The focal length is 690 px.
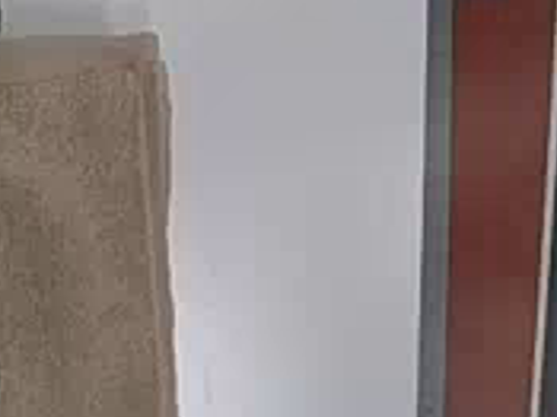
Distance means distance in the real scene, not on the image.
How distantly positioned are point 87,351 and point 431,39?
75.46 inches

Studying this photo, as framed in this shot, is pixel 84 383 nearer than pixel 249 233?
Yes

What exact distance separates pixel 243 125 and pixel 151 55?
0.08m

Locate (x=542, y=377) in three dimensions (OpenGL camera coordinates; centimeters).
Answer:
(125.1, -80.0, -329.5)

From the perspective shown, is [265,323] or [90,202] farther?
[265,323]

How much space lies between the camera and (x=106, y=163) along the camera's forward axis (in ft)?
0.93

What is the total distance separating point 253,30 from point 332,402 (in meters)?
0.25

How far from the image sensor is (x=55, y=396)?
0.946 feet

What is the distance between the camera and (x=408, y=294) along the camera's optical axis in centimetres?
50.5

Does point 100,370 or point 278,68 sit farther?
point 278,68

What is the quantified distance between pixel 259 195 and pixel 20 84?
0.16 metres

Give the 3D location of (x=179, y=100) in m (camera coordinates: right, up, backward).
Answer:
(-0.046, 0.051, -0.322)

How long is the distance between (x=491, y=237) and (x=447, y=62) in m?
0.79

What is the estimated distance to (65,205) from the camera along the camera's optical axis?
0.901 ft

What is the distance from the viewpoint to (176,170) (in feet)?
1.08

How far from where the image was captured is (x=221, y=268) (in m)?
0.36

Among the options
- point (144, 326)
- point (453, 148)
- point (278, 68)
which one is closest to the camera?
point (144, 326)

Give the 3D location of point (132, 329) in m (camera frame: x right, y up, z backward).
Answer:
(-0.066, -0.054, -0.311)

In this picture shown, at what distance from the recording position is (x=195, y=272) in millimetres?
349

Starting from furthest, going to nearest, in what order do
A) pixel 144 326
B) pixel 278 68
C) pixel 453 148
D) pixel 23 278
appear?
pixel 453 148 > pixel 278 68 > pixel 144 326 > pixel 23 278

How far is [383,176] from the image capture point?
1.499 feet

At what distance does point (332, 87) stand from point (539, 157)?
2671 mm

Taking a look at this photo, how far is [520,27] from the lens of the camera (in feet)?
8.24
